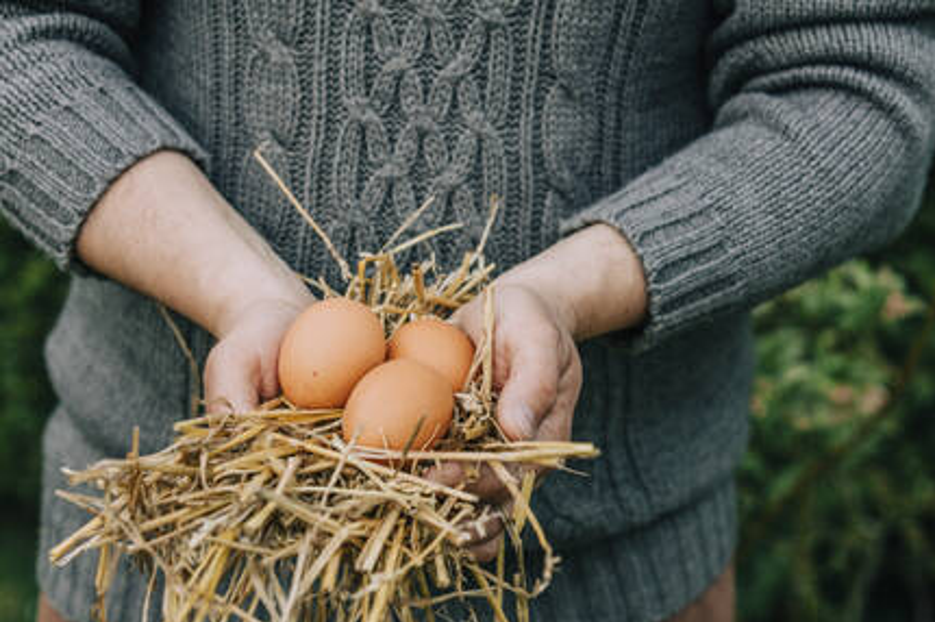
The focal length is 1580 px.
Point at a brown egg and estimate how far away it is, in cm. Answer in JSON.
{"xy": [329, 353], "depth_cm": 72.6}
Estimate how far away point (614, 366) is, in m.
0.845
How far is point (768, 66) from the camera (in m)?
0.828
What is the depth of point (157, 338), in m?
0.839
